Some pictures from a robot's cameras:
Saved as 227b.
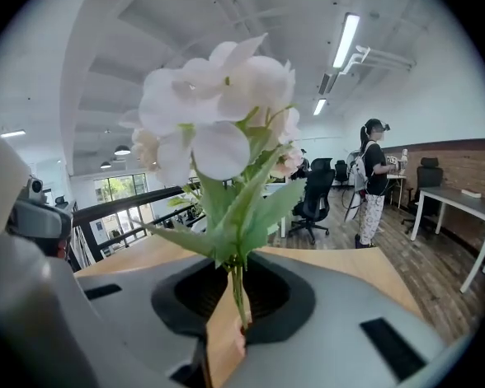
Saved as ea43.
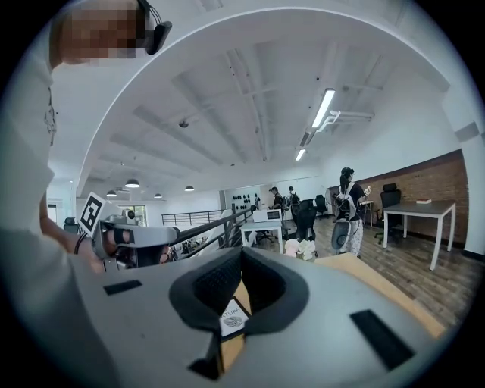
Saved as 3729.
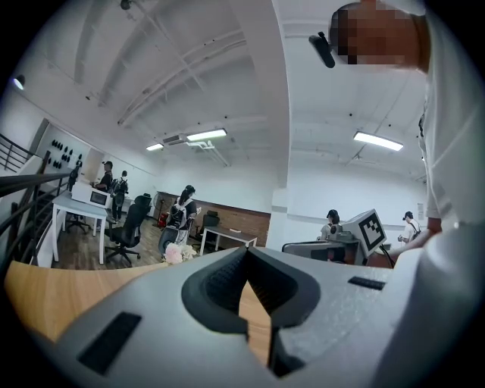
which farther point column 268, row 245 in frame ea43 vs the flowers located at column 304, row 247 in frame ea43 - point column 268, row 245 in frame ea43
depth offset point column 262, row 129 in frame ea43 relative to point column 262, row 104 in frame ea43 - 1.03 metres
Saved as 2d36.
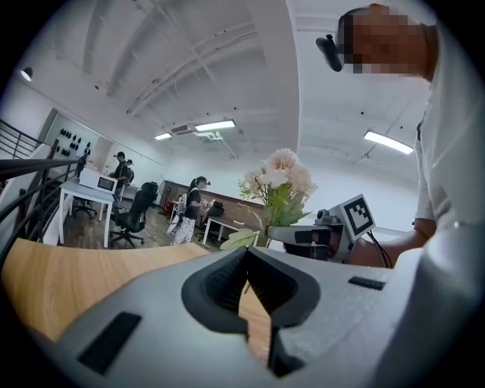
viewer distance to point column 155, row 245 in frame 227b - 0.58 metres
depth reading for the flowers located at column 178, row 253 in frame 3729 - 0.37 metres
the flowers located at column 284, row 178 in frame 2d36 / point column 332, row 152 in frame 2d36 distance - 3.41 metres
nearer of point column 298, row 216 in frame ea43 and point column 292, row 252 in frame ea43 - point column 292, row 252 in frame ea43
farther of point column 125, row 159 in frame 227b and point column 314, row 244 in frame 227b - point column 125, row 159 in frame 227b
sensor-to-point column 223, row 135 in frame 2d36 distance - 3.39 metres
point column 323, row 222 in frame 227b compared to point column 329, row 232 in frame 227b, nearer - point column 329, row 232 in frame 227b
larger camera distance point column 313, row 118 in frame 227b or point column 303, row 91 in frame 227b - point column 313, row 118 in frame 227b
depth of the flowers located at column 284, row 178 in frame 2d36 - 0.17 metres
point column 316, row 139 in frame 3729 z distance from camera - 2.42 metres
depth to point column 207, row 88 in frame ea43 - 1.79 metres
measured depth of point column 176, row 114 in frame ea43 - 2.37 metres
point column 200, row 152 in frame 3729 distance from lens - 3.97 metres
